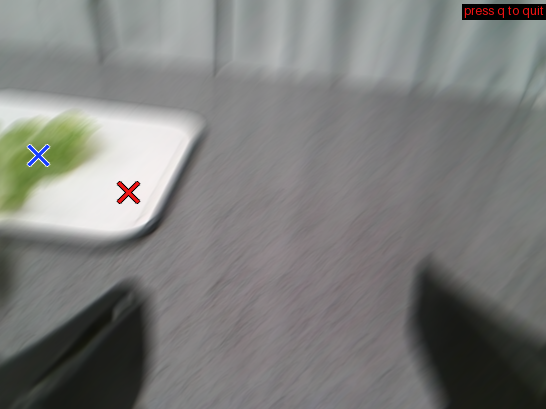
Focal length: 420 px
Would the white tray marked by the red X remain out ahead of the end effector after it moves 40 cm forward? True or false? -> False
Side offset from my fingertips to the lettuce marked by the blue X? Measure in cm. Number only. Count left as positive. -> 23.9
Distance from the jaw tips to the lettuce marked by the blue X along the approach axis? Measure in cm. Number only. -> 31.4
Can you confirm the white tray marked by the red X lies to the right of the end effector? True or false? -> False
